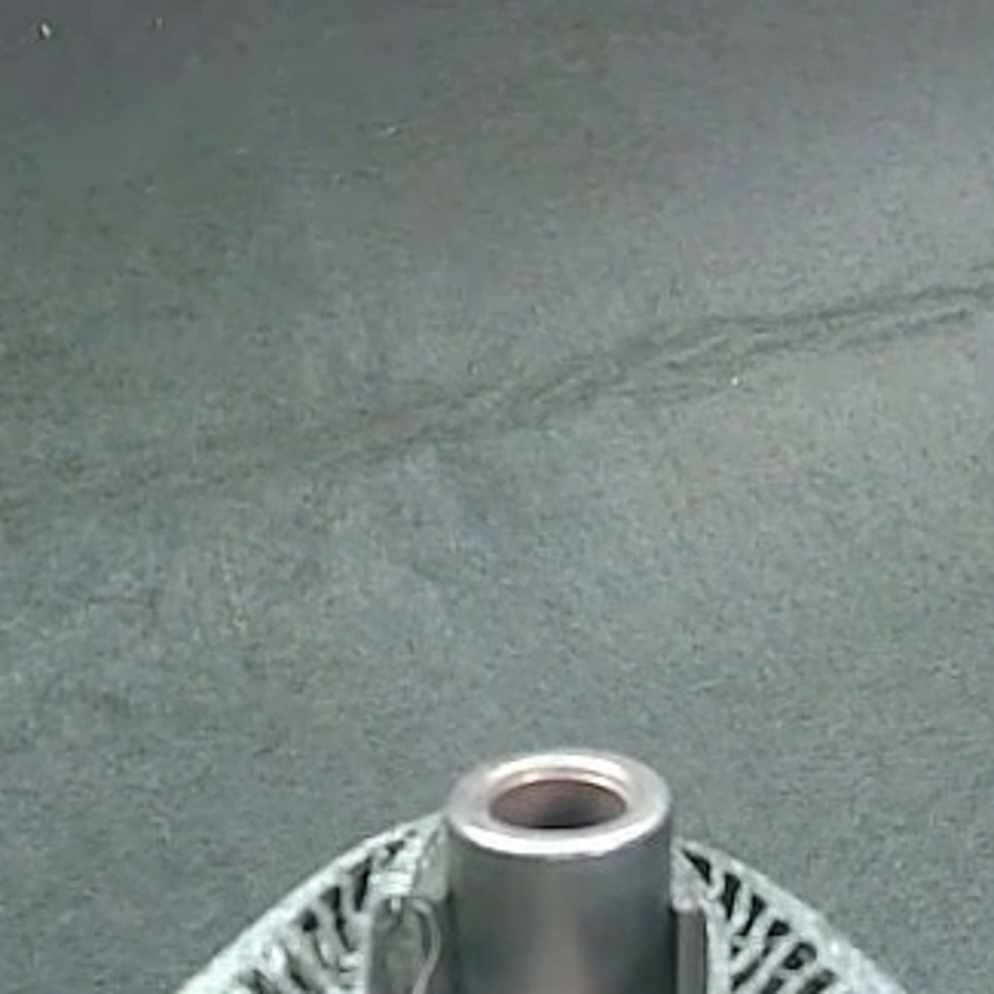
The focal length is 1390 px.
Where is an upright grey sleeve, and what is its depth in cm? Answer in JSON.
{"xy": [564, 977], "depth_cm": 11.8}
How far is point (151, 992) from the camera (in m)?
0.239
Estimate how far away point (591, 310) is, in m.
0.331
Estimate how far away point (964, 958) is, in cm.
26.1
